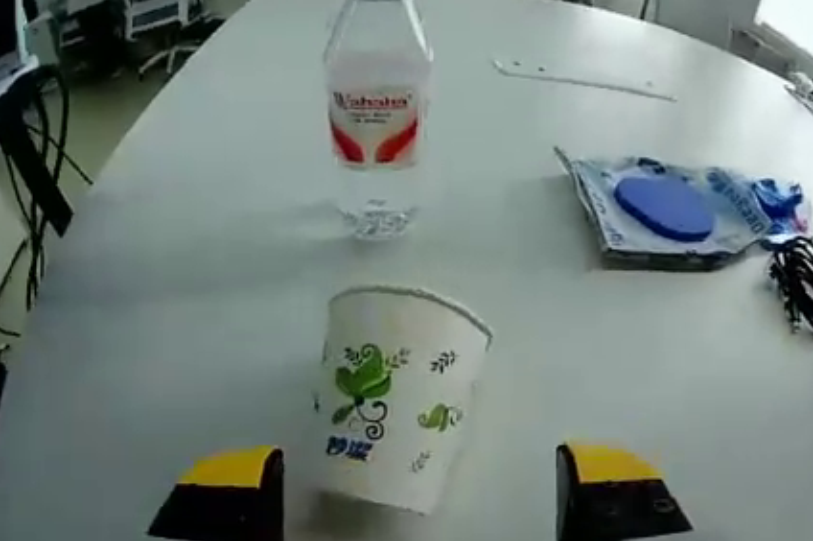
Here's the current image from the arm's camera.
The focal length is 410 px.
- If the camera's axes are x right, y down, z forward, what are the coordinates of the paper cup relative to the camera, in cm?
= (-0.6, 2.8, 14.7)
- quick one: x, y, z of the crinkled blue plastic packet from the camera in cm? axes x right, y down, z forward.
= (32.2, -6.0, 28.6)
